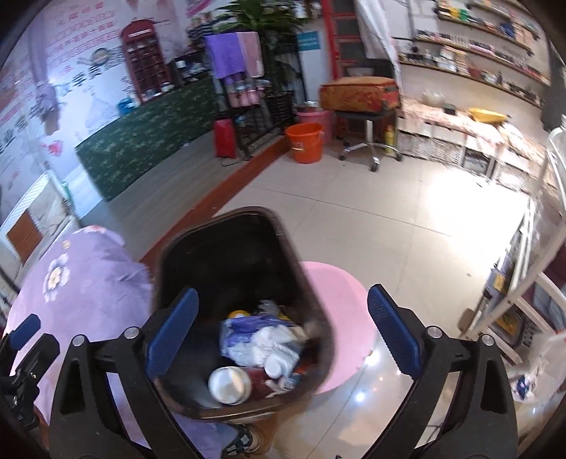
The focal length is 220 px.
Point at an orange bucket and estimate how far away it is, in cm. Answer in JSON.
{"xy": [304, 141], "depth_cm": 147.5}
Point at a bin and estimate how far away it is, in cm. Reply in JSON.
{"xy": [230, 247], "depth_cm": 37.4}
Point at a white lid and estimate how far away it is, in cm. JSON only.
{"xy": [229, 385], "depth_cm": 24.6}
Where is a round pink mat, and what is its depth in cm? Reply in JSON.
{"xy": [340, 300], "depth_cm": 50.6}
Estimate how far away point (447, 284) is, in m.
0.715
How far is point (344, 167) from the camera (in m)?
1.471
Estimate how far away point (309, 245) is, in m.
1.032
